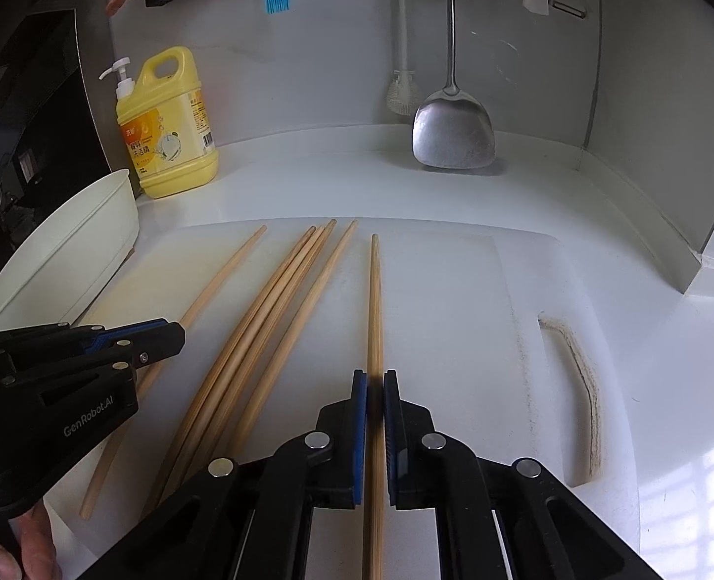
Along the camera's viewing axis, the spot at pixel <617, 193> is 26.4 centimeters out.
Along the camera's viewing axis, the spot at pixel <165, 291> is 19.9 centimeters out.
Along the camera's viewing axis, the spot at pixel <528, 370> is 12.8 centimeters out.
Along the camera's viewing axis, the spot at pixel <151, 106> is 28.2 centimeters out.
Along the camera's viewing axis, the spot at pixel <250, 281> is 19.2 centimeters out.
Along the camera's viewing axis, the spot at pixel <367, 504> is 9.3 centimeters out.
